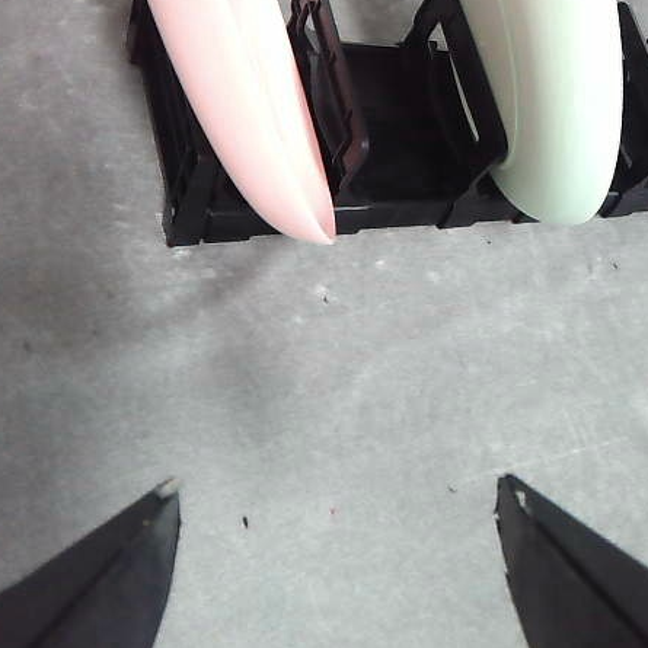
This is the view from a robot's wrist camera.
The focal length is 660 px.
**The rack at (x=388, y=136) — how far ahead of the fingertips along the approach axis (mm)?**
That'd be 303 mm.

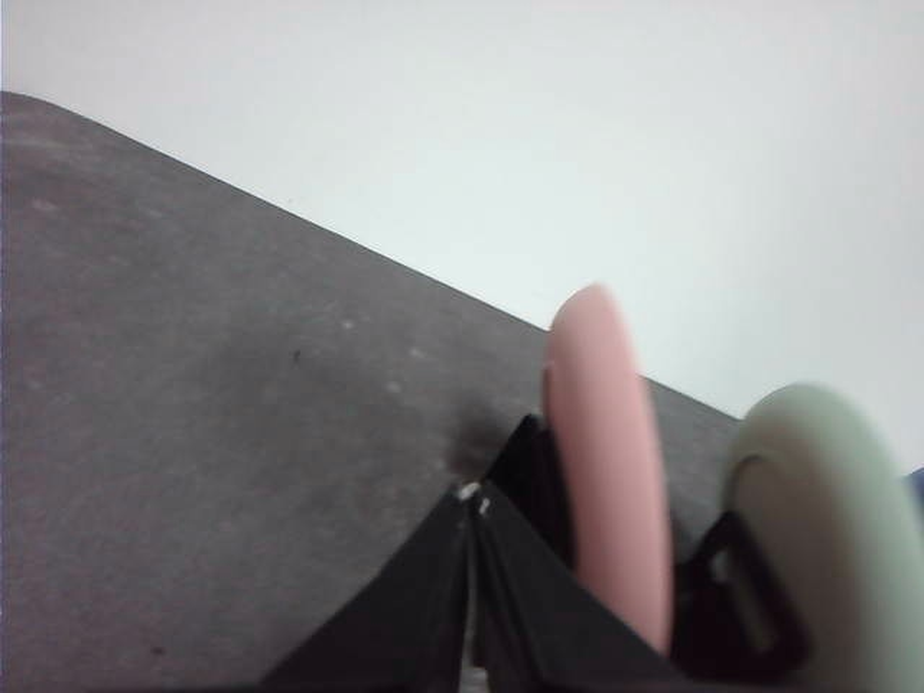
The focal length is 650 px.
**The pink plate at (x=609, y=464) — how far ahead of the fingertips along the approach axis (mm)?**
That'd be 136 mm.

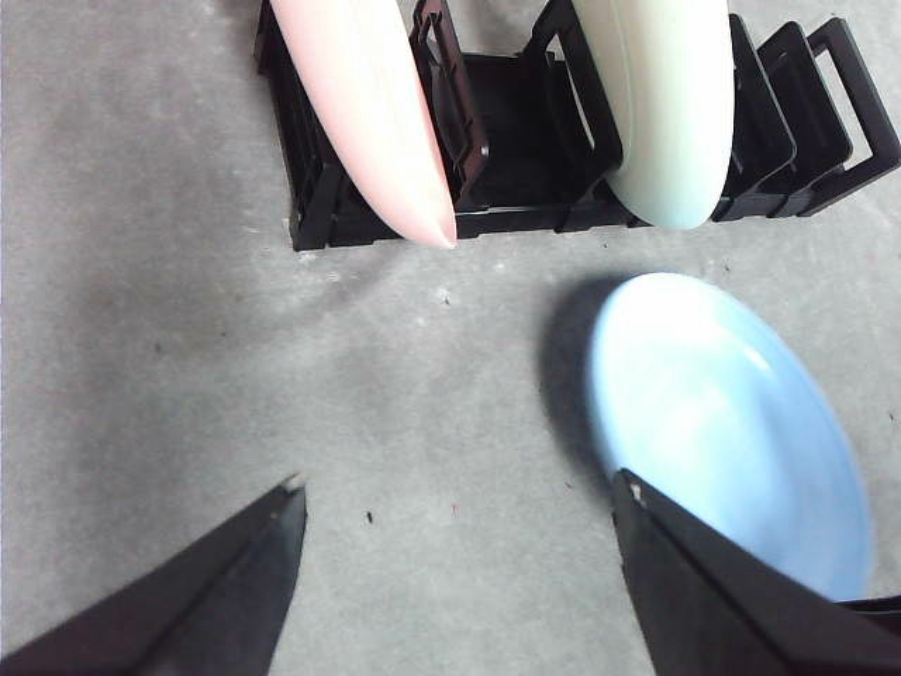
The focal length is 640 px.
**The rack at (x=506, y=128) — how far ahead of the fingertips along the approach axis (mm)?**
That'd be 309 mm.

